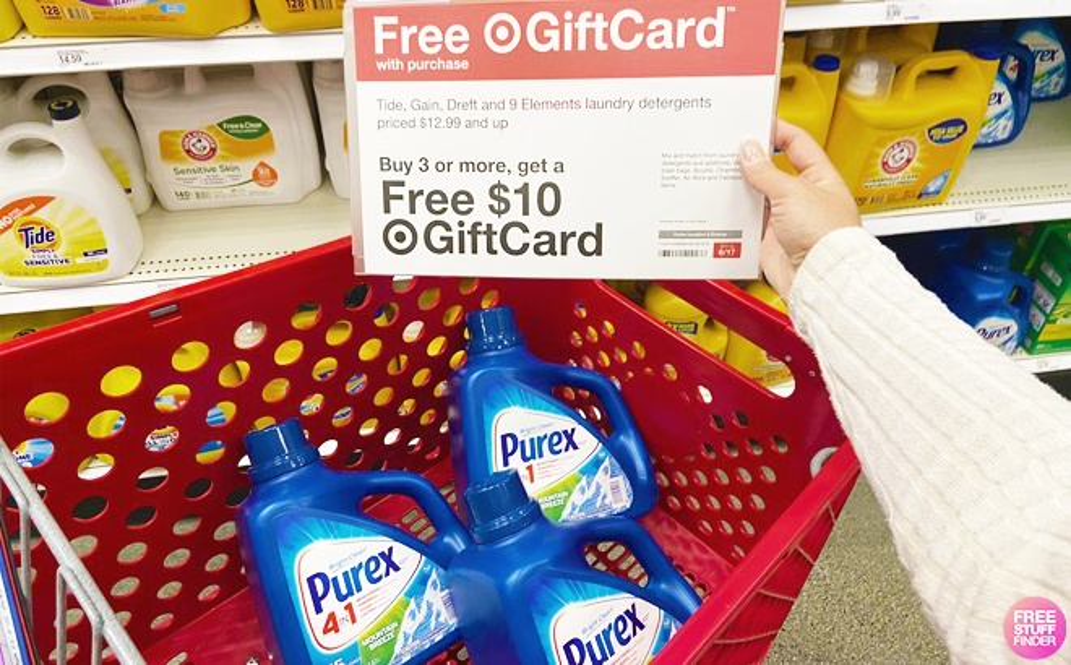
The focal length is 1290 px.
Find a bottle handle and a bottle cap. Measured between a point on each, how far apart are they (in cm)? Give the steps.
Bottle handle: pixel (619, 427), depth: about 141.7 cm
Bottle cap: pixel (500, 506), depth: about 118.1 cm
Difference across the image: about 13.5 cm
Depth difference = 141.7 - 118.1 = 23.6 cm
Total distance = sqrt(difference across the image^2 + depth difference^2) = sqrt(13.5^2 + 23.6^2) = 27.2 cm
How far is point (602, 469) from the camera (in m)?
1.383
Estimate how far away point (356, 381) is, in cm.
134.9
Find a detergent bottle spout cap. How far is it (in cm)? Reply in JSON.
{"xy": [278, 450], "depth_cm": 123.5}
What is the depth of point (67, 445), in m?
1.154
